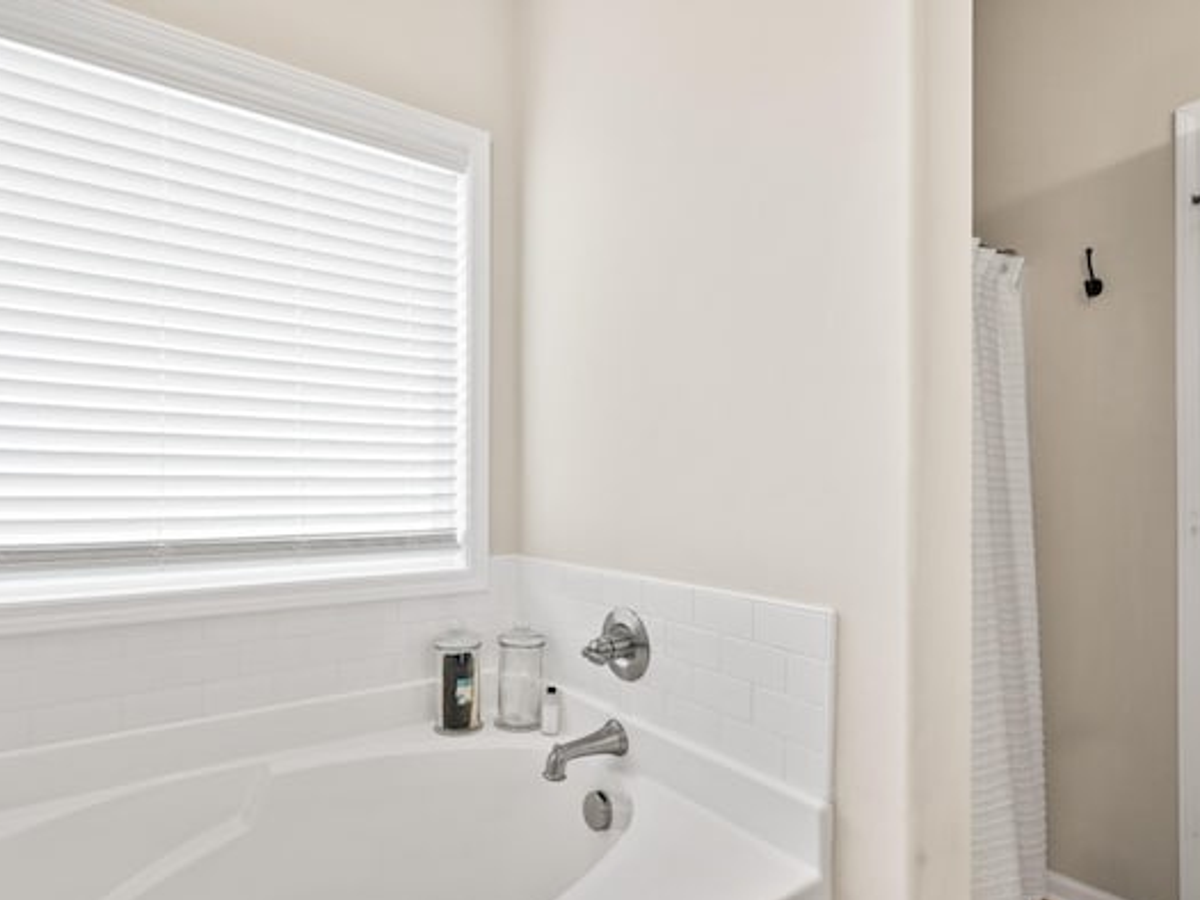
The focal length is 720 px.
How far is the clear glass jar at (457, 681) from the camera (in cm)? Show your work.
Endpoints: (457, 630), (457, 733)
Real size: about 24.2 cm
Apparent size = 733 - 630 = 103 px
Distance from the camera = focal length * real size / apparent size = 720 * 24.2 / 103 = 169.2 cm
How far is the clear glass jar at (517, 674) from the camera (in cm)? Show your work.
Endpoints: (522, 627), (519, 732)
Real size: about 25.4 cm
Apparent size = sqrt((522 - 519)^2 + (732 - 627)^2) = 105 px
Distance from the camera = focal length * real size / apparent size = 720 * 25.4 / 105 = 174.2 cm
